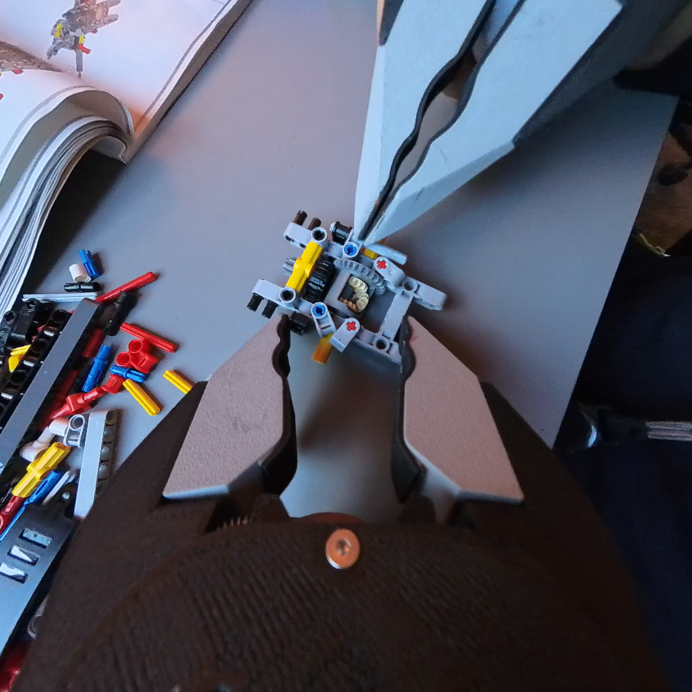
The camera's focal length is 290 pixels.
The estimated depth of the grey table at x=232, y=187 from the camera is 175 millimetres.
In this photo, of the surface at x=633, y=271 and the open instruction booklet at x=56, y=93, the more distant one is the surface at x=633, y=271.
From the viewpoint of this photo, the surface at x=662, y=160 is 965 millimetres away.
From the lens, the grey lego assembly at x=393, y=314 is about 139 millimetres away.
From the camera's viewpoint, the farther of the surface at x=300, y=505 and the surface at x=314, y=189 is the surface at x=314, y=189.
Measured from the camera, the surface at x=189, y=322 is 156 millimetres away.
